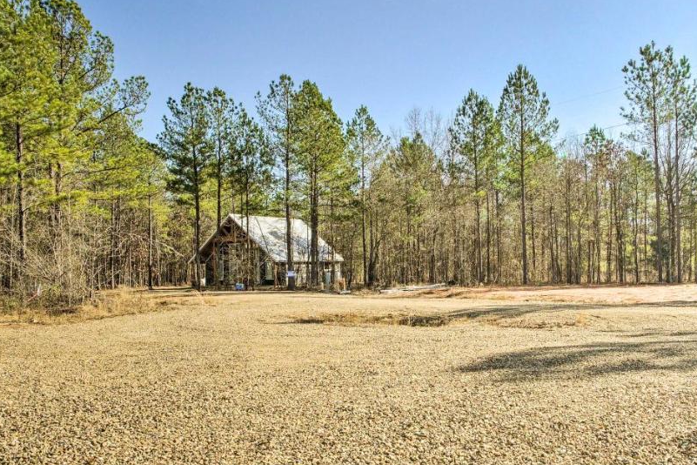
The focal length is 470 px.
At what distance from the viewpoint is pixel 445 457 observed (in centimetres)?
325

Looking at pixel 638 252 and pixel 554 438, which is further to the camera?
pixel 638 252

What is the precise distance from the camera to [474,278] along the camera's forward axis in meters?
31.5

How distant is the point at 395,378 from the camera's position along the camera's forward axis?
5.43m

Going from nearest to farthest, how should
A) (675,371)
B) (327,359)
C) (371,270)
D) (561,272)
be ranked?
(675,371), (327,359), (371,270), (561,272)

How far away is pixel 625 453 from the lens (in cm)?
316

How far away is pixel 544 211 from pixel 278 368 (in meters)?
29.4

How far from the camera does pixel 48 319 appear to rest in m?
12.6

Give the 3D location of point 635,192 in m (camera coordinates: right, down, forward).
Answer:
(18.86, -2.63, 29.13)

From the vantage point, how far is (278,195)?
2851cm

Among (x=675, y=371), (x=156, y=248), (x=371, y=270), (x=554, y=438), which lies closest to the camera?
(x=554, y=438)

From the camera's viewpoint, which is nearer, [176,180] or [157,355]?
[157,355]

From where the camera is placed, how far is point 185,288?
96.8 ft

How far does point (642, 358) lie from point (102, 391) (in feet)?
21.1

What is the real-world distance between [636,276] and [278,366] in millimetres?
31312

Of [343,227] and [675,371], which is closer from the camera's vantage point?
[675,371]

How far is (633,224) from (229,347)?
31.9 meters

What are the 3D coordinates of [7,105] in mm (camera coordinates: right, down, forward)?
(-8744, -3268, 13475)

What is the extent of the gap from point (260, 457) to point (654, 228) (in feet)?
116

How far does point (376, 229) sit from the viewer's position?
30.2 meters

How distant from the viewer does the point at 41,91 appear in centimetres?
1530

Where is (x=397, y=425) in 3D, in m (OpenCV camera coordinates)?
(0.43, 1.62, 3.92)

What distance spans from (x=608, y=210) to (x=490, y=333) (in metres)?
26.6
